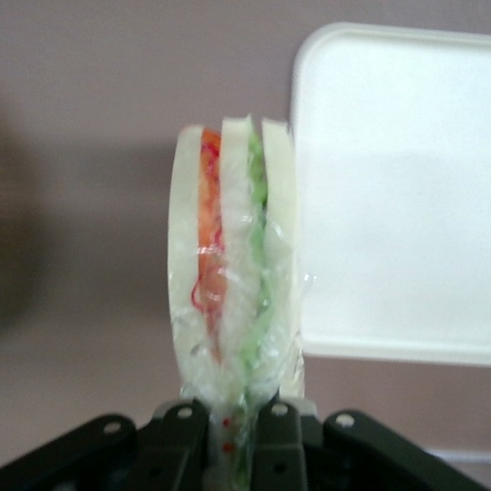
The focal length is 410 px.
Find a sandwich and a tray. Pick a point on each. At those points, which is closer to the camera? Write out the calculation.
Sandwich: at (235, 273), depth ≈ 13.9 cm
Tray: at (459, 199), depth ≈ 33.0 cm
Comparison: 13.9 < 33.0
Answer: sandwich
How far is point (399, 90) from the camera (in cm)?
30.4
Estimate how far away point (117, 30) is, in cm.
29.3
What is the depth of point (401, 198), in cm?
33.0
